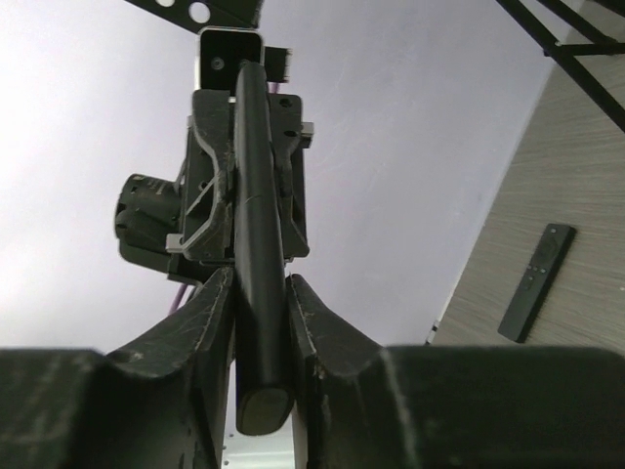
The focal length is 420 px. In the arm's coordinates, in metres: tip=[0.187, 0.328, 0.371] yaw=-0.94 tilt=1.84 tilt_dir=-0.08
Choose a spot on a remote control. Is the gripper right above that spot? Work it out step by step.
Remote control: at (259, 244)
Going straight down, the gripper lands: right of the picture
Offset right in the picture ~ 0.015 m (measured in the arm's xy plane; from this camera angle, the point appears left of the landing spot)
Offset up in the picture ~ -0.015 m
Picture right, in the arm's axes = (cos(yaw), sin(yaw)) = (cos(-0.94), sin(-0.94)) = (0.590, -0.808)
Picture up, in the arm's axes = (-sin(yaw), cos(yaw)) = (0.808, 0.590)
Move = offset right * picture right + offset up * picture up = 0.015 * (0.590, -0.808) + (-0.015) * (0.808, 0.590) = (-0.003, -0.021) m
Target = tip + move = (0.187, 0.328) + (-0.003, -0.021) = (0.184, 0.307) m
Distance to move = sqrt((-0.003)**2 + (-0.021)**2) = 0.021 m
Lined up (within 0.02 m)? 0.021 >= 0.02, so no
